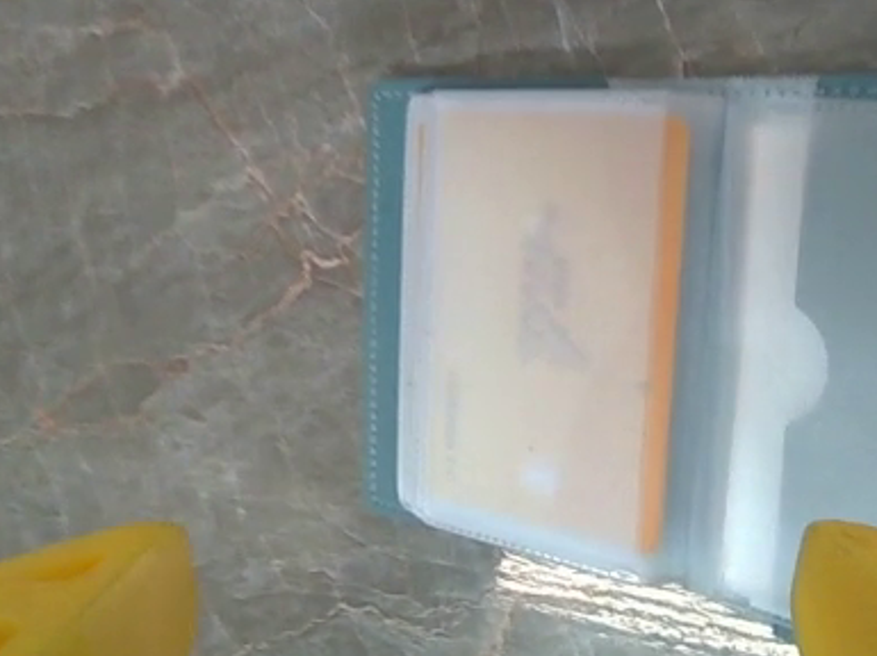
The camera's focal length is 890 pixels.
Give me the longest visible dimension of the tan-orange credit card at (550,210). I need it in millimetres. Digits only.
93

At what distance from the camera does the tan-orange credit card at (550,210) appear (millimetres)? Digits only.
183

